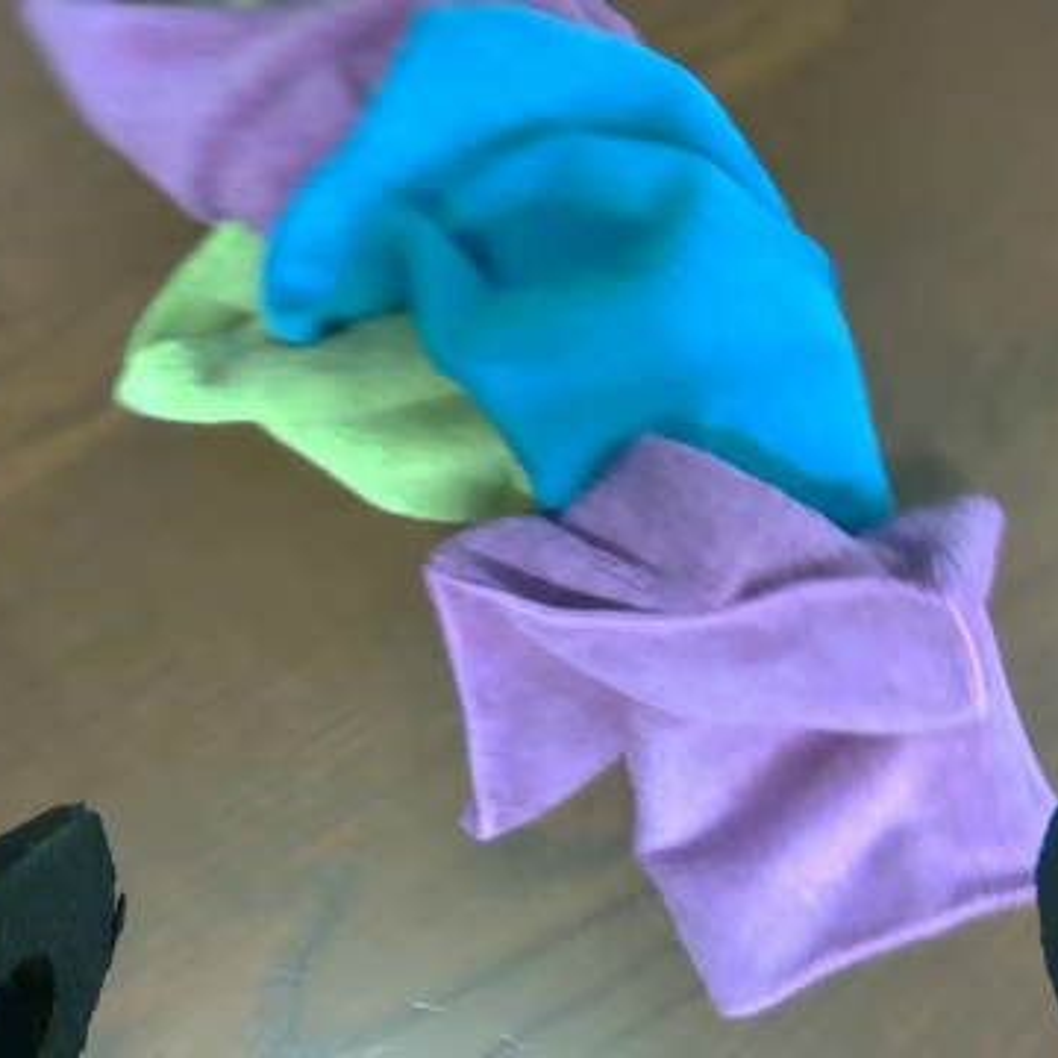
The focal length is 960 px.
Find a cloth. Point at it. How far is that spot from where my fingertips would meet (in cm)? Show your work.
Where the fingertips would meet: pixel (559, 875), depth ≈ 9.5 cm
Cloth: pixel (730, 648), depth ≈ 27.2 cm
Ahead = object depth − fingertip depth = 27.2 − 9.5 = 17.7 cm
Right of the fingertips ≈ 4.8 cm
Down from the fingertips ≈ 0.0 cm
Straight-line distance = √(ahead² + right² + down²) = √(17.7² + 4.8² + 0.0²) = 18.3 cm
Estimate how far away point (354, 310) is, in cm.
31.5
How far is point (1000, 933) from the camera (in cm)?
32.5
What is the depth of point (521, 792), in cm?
31.6
